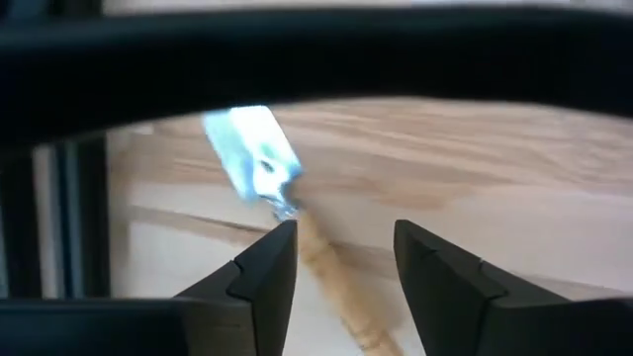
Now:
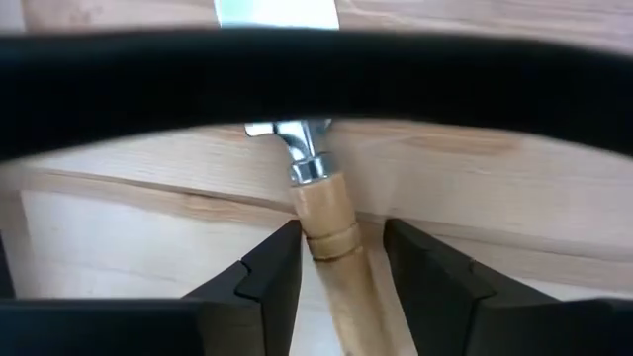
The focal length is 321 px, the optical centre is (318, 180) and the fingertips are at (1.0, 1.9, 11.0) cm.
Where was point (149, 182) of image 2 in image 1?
[208, 218]
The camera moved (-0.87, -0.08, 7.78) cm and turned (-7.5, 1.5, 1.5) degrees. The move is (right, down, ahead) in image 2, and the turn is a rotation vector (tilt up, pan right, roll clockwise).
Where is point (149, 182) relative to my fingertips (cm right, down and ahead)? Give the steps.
Match in image 1: (208, 218)
Lens distortion: small
Corrected for the turn = (208, 218) rotated by (7.5, -1.5, -1.5) degrees = (200, 179)
Shift in x = 200 - 149 = 51 px
Pixels from centre = 200 - 318 = -118 px
Depth = (focal length * move right - pixels from centre * move ahead) / shift = (321 * (-0.87) - (-118) * 7.78) / 51 = (-279.27 - (-918.04)) / 51 = 638.77 / 51 = 12.5 cm
Right of the camera = (x - centre x) * depth / focal length = (149 - 318) * 12.5 / 321 = -6.6 cm
Down from the camera = (y - centre y) * depth / focal length = (182 - 180) * 12.5 / 321 = 0.1 cm
From the fingertips = (right, down, depth) - fingertips = (-6.6, 0.1, 12.5) - (1.0, 1.9, 11.0) = (-7.6, -1.8, 1.5) cm
Would closing now pinch that exact spot? no
